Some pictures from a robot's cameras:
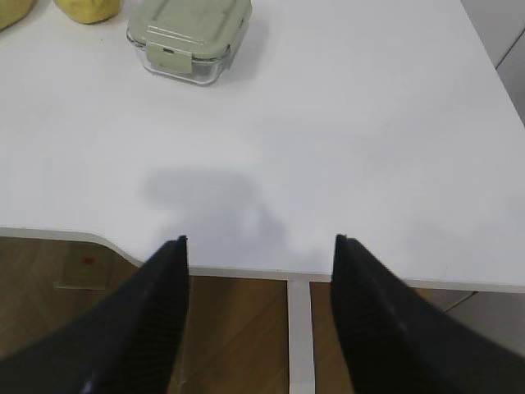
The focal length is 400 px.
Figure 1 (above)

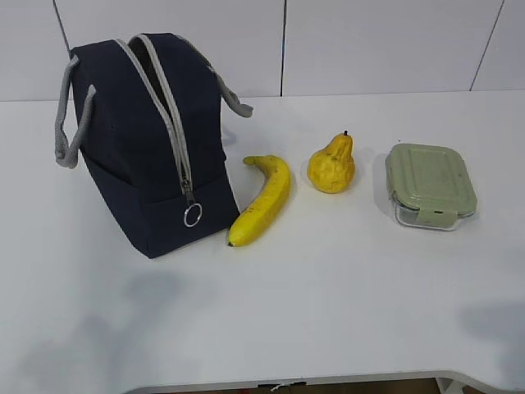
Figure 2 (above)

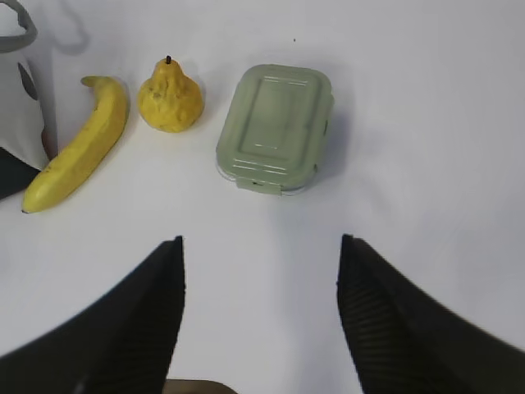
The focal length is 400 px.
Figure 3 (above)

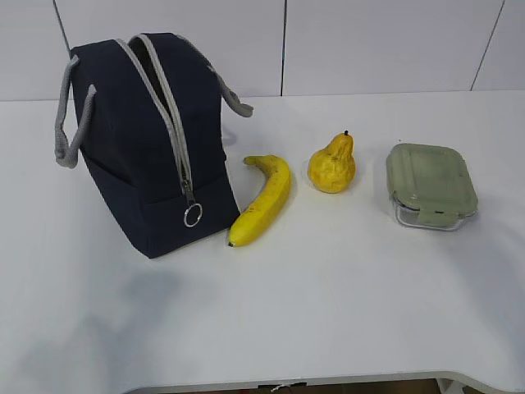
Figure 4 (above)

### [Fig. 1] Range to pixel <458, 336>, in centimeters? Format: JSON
{"answer_cm": 7.1}

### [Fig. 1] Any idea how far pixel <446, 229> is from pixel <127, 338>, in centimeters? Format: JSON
{"answer_cm": 35.3}

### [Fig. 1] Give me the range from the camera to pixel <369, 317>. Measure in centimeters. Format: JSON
{"answer_cm": 8.9}

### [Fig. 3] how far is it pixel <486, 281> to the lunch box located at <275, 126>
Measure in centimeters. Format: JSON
{"answer_cm": 24.6}

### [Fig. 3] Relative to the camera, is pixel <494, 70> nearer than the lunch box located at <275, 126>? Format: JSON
{"answer": false}

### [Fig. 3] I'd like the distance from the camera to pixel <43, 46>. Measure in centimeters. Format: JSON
{"answer_cm": 58.2}

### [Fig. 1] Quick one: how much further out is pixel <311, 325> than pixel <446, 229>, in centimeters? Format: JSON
{"answer_cm": 77.4}

